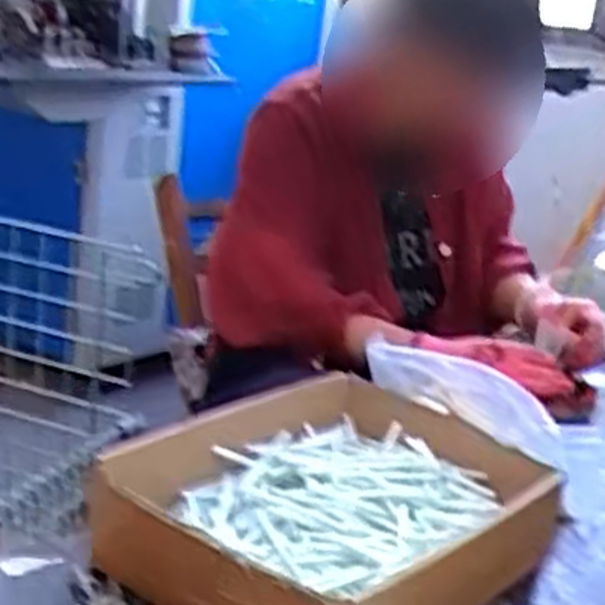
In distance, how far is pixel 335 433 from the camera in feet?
3.04

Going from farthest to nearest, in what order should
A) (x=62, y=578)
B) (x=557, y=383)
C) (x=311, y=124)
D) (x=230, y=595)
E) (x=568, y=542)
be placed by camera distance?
(x=311, y=124) → (x=557, y=383) → (x=568, y=542) → (x=62, y=578) → (x=230, y=595)

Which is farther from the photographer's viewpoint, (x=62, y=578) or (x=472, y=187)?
(x=472, y=187)

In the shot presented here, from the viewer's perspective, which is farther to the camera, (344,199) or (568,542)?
(344,199)

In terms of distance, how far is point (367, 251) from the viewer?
1.39 meters

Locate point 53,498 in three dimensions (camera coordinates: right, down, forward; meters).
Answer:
(-0.309, 0.244, 1.281)

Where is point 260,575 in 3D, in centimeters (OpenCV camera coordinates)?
(-2.7, 17.5, 65.9)

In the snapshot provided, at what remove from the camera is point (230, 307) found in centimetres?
160.3

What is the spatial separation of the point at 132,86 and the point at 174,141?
0.27 metres

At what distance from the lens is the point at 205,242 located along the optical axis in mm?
1676

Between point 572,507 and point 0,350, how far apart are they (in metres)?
0.98

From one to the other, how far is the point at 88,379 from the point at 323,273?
1.412 ft

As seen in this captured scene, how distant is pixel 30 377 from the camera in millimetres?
1609

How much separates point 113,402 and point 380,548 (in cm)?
89.5

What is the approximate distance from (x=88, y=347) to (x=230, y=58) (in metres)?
1.10

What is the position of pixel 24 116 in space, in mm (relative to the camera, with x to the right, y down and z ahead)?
(-596, -398, 2236)

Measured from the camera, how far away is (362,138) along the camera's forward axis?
4.044ft

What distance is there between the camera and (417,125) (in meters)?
1.20

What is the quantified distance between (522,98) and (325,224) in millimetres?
355

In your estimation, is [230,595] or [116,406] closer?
[230,595]

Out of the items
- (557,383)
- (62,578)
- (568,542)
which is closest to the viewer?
(62,578)

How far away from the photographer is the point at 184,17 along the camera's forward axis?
2.67 meters

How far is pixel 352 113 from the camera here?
121.3cm
